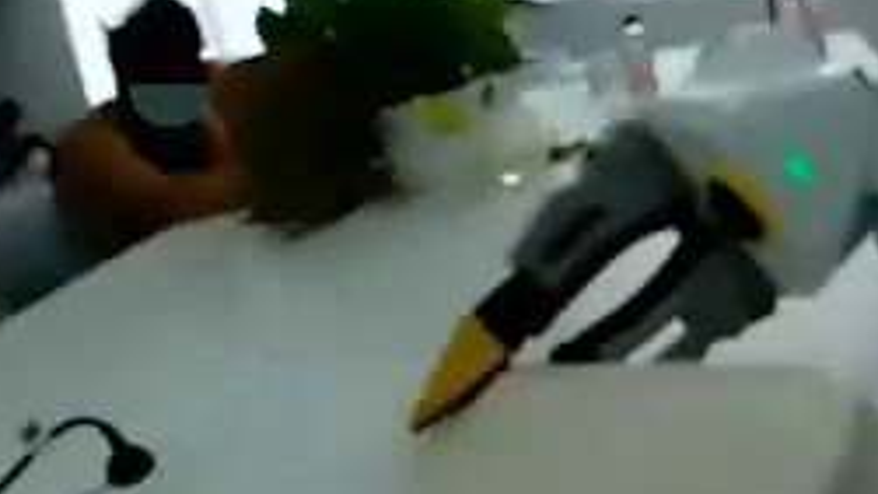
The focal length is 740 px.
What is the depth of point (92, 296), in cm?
91.1
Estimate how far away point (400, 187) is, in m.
1.002
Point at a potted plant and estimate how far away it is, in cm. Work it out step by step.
Location: (390, 50)
Opposite edges: (274, 69), (490, 86)
Span in pixels = √((490 - 274)² + (86 - 69)²) = 217 px
Real span ≈ 29.2 cm
Depth = focal length × real span / span in pixels = 740 × 29.2 / 217 = 99.6 cm
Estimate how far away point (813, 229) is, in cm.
18.6
